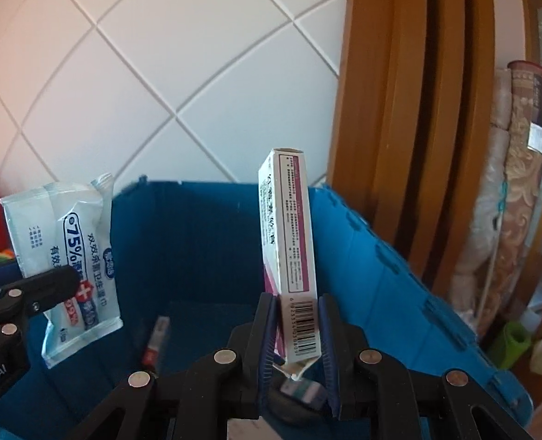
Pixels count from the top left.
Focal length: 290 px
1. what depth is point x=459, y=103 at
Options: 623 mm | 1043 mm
623 mm
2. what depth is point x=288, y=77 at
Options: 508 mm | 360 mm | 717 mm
717 mm
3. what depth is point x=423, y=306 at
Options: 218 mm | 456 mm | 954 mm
218 mm
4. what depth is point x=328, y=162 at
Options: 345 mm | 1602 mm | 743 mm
743 mm
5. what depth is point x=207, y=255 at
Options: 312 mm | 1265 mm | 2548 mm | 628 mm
628 mm
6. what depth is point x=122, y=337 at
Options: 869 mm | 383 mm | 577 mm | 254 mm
383 mm
